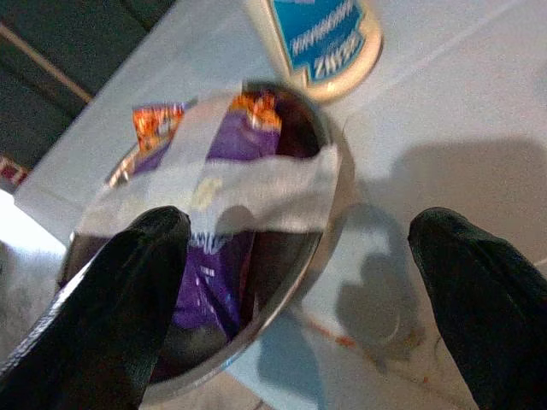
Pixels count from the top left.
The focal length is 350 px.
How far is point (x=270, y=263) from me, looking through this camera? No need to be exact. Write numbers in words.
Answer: Fifteen centimetres
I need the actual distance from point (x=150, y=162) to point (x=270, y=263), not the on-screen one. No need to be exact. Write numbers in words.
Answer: Ten centimetres
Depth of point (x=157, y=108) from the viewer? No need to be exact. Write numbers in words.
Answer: Twenty-two centimetres
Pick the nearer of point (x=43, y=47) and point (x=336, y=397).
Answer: Point (x=336, y=397)
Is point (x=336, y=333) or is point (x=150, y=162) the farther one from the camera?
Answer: Point (x=150, y=162)
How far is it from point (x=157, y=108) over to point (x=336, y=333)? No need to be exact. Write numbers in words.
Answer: Seventeen centimetres
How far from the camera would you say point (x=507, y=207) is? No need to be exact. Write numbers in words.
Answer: Thirteen centimetres
